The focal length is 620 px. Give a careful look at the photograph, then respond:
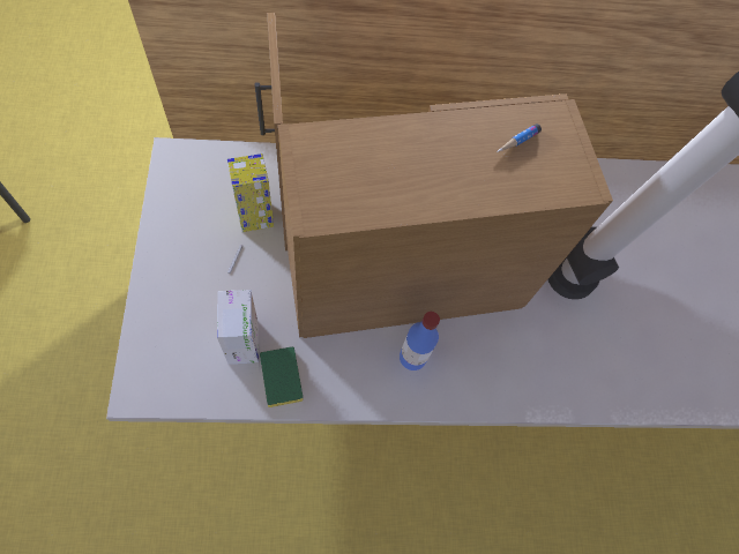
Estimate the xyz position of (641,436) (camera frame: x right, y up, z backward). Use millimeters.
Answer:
(927, -545, -2119)

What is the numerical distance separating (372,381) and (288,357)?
0.603ft

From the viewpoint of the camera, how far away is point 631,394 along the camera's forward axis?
1.34m

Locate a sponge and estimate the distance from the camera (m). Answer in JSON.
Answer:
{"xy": [281, 376], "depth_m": 1.267}

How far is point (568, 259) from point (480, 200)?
0.47m

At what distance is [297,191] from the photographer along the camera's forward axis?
0.95 meters

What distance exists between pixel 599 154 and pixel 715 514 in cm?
124.1

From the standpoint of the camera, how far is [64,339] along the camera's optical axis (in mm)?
2093

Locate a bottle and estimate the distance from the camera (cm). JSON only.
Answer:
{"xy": [420, 342], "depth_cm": 118.4}

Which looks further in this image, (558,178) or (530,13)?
(530,13)

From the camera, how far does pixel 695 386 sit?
1364mm

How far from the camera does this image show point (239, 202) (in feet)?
4.31

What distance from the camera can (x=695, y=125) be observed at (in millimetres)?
1709

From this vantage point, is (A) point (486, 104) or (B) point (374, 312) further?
(B) point (374, 312)

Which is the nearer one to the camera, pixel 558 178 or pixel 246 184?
pixel 558 178

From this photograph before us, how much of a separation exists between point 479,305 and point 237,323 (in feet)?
1.69

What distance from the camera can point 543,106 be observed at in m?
1.07

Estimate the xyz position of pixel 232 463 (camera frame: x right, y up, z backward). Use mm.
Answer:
(-434, -592, -1973)

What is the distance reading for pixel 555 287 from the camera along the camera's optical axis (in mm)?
1417

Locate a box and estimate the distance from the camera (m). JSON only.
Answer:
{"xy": [237, 327], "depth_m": 1.154}
